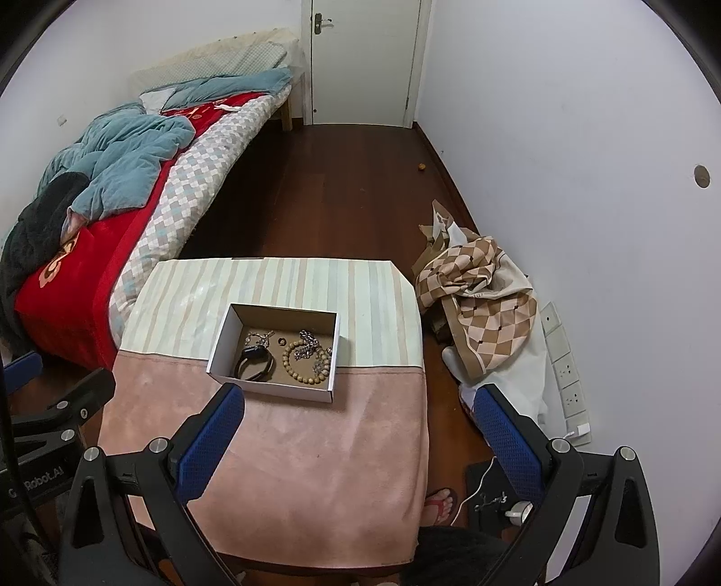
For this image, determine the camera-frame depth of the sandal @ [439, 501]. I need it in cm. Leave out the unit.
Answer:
64.4
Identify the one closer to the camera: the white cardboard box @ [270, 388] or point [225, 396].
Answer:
point [225, 396]
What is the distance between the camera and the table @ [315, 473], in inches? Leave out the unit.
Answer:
13.5
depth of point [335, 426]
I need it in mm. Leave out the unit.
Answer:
386
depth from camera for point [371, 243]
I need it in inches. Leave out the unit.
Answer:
48.7
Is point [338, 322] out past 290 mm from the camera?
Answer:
Yep
